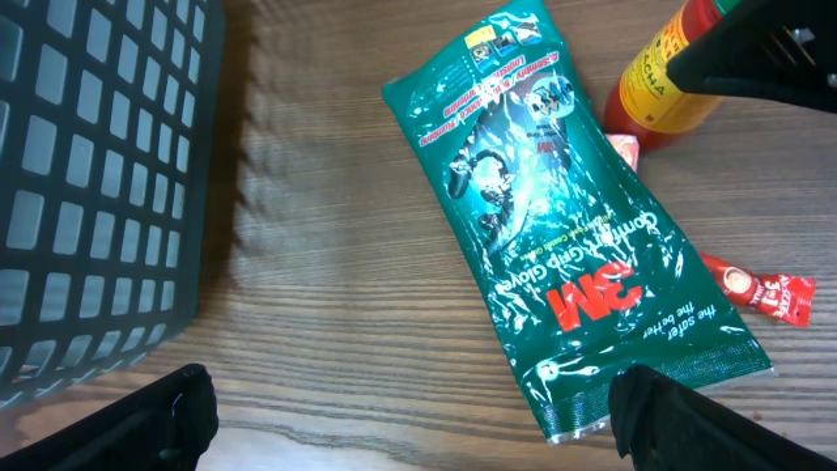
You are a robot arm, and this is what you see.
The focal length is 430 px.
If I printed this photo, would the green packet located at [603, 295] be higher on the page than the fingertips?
yes
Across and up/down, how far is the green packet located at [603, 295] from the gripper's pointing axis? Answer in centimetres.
right by 11.9, down by 8.1
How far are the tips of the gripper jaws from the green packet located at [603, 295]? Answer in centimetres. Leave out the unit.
21.4
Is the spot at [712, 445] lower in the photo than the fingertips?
yes
